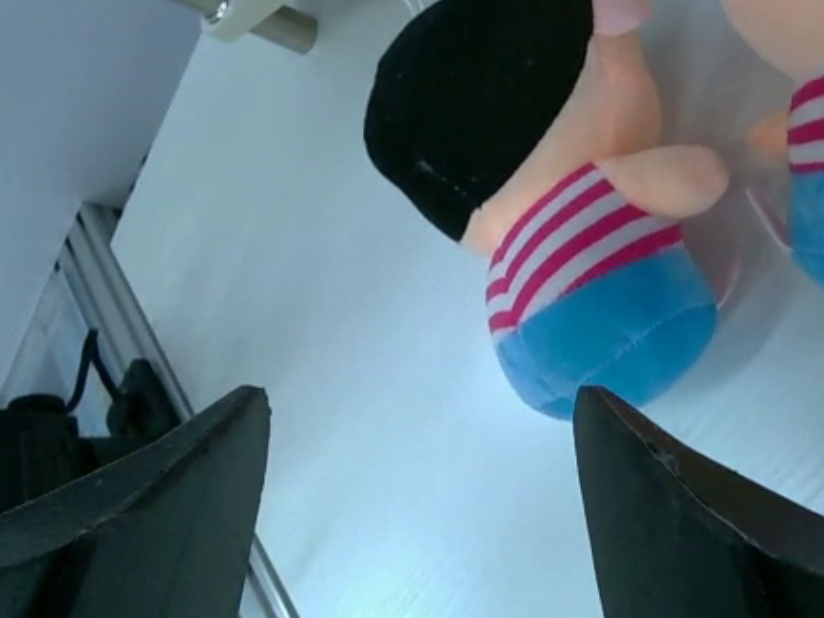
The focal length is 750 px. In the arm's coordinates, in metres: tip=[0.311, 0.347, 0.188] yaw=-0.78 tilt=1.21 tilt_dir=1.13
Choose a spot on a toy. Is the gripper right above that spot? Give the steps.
Toy: at (512, 122)
Where the gripper would land: (732, 424)
Offset right in the image ≈ -0.034 m
Offset up in the image ≈ 0.098 m
Image right, in the arm's axes = (cos(yaw), sin(yaw)) = (cos(-0.78), sin(-0.78)) = (0.711, -0.703)
Image up, in the arm's axes = (-sin(yaw), cos(yaw)) = (0.703, 0.711)
Move = offset right · image right + offset up · image up = -0.034 · (0.711, -0.703) + 0.098 · (0.703, 0.711) = (0.045, 0.094) m
Goal = tip + move = (0.311, 0.347) + (0.045, 0.094) = (0.356, 0.441) m
Length of the move = √(0.045² + 0.094²) = 0.104 m
Lined up (within 0.02 m)? 0.104 ≥ 0.02, so no
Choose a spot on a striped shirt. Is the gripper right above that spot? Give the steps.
Striped shirt: at (581, 234)
Where the gripper would land: (732, 424)
Offset right in the image ≈ -0.017 m
Offset up in the image ≈ 0.059 m
Image right, in the arm's axes = (cos(yaw), sin(yaw)) = (cos(-0.78), sin(-0.78)) = (0.711, -0.703)
Image up, in the arm's axes = (-sin(yaw), cos(yaw)) = (0.703, 0.711)
Move = offset right · image right + offset up · image up = -0.017 · (0.711, -0.703) + 0.059 · (0.703, 0.711) = (0.029, 0.054) m
Goal = tip + move = (0.311, 0.347) + (0.029, 0.054) = (0.340, 0.401) m
Length of the move = √(0.029² + 0.054²) = 0.061 m
Lined up (within 0.02 m)? 0.061 ≥ 0.02, so no
